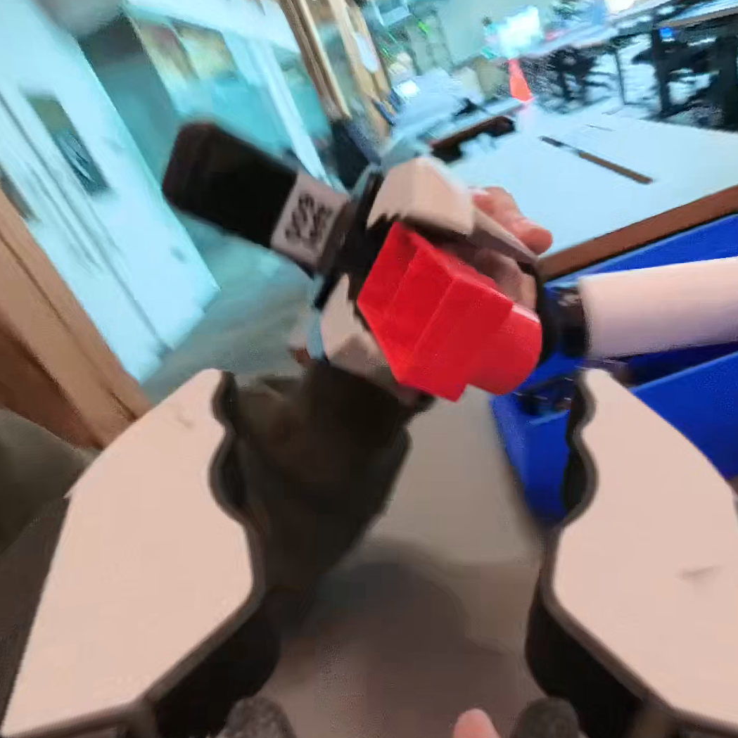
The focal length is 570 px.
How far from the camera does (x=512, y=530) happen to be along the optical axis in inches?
16.18

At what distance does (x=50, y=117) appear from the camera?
449.0 centimetres

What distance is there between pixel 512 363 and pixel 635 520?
7.7 centimetres

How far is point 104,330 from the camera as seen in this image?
4.151m

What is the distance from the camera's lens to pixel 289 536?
0.367 meters

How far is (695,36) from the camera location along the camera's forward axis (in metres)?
3.356

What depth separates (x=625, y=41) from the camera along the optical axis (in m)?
4.443

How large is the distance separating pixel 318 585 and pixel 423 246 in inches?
13.87

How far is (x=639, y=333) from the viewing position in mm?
448

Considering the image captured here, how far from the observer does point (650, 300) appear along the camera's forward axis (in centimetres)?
44.3

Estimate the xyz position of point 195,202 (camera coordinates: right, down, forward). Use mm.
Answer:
(-78, -74, 270)

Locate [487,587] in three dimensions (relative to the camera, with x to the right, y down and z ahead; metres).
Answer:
(0.083, 0.152, 0.375)

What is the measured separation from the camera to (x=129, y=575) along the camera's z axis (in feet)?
0.247

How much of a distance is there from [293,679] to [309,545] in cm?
9.5

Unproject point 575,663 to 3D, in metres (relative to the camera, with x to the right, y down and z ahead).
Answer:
(0.026, 0.037, 0.066)
